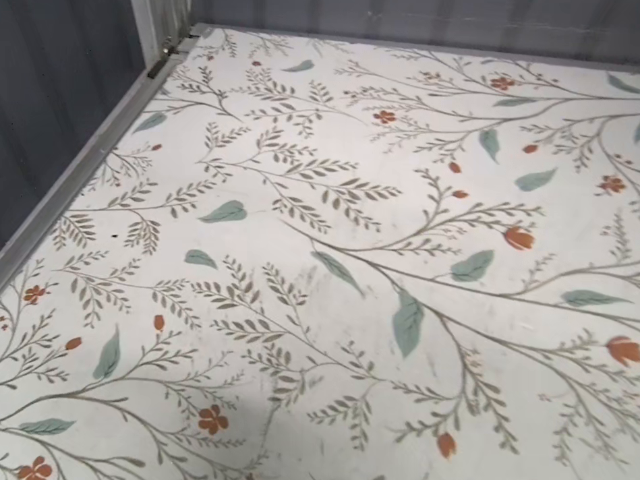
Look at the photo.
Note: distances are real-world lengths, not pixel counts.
Query: Distance of the spot at pixel 401,303 relative to the spot at pixel 9,174?
Result: 30.6 centimetres.
Query: depth of the spot at pixel 401,303
Result: 26.5 centimetres.
Query: Check: the spot at pixel 9,174 nearer than 60 centimetres to camera? Answer yes or no.
Result: Yes.
Query: Check whether the distance from the camera to the spot at pixel 320,270 is below 10 centimetres. Answer yes or no.
Result: No.
Query: depth from camera for the spot at pixel 612,269
Result: 29.2 centimetres.
Query: I want to know how far the spot at pixel 457,135 is from the camera.
Result: 35.9 centimetres.
